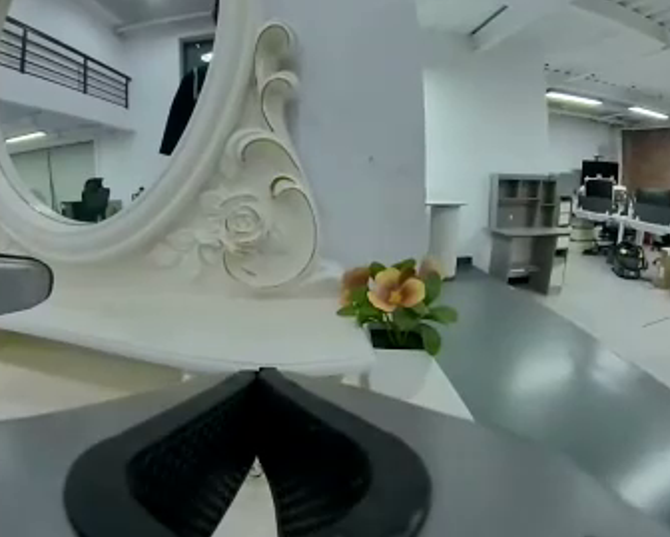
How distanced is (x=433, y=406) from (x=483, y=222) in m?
3.453

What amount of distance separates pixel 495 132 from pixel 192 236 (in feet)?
11.837

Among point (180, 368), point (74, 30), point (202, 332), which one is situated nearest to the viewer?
point (180, 368)

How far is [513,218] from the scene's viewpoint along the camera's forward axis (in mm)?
3219

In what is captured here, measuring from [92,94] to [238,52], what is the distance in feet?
16.834

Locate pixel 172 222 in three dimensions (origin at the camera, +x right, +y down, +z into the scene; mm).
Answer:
(-192, -51, 320)

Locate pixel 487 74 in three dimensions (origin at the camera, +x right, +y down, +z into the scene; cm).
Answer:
(176.2, -199.1, 283.4)

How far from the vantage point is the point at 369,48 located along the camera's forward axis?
32.0 centimetres

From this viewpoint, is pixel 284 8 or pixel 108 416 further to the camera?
pixel 284 8

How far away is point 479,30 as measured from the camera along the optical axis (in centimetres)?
256.6

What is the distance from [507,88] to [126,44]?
5130mm

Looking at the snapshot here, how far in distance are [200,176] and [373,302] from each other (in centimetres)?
22.8

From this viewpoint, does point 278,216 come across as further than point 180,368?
Yes

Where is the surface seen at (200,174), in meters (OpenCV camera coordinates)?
(-0.147, -0.103, 0.298)

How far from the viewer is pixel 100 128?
332.8 cm

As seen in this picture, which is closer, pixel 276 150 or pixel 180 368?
pixel 180 368

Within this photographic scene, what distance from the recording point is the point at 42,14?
1795mm

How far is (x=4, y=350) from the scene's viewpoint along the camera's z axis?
28.3 centimetres

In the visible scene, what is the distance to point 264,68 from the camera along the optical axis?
0.909 feet

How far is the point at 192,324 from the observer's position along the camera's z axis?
0.288 m

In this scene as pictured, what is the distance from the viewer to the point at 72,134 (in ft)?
10.591

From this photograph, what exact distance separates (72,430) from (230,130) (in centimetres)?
31.2

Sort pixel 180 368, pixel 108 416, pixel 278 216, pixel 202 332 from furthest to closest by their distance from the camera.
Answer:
1. pixel 278 216
2. pixel 202 332
3. pixel 180 368
4. pixel 108 416
